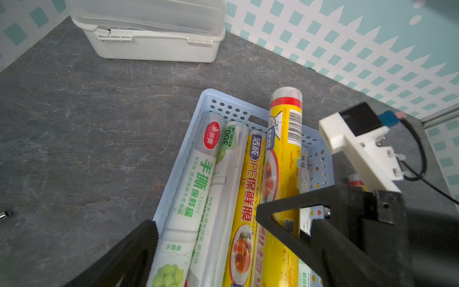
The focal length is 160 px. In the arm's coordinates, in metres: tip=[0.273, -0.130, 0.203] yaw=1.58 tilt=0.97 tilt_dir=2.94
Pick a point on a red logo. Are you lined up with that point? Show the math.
Red logo: pixel (212, 132)
Where the gripper would land, going straight down: (199, 228)
Offset right in the image ≈ 0.008 m
Offset up in the image ≈ 0.140 m
Image right, in the arm's axes = (cos(yaw), sin(yaw)) = (cos(1.58), sin(1.58)) = (-0.009, 1.000)
Image up, in the arm's axes = (-sin(yaw), cos(yaw)) = (-1.000, -0.009)
Move = offset right * image right + offset up * image up = 0.008 * (-0.009, 1.000) + 0.140 * (-1.000, -0.009) = (-0.140, 0.007) m
New position = tip + move = (0.273, -0.130) + (-0.140, 0.007) = (0.133, -0.123) m
Length of the move = sqrt((-0.140)^2 + 0.007^2) = 0.140 m
Lined up (within 0.02 m)? 0.140 >= 0.02, so no
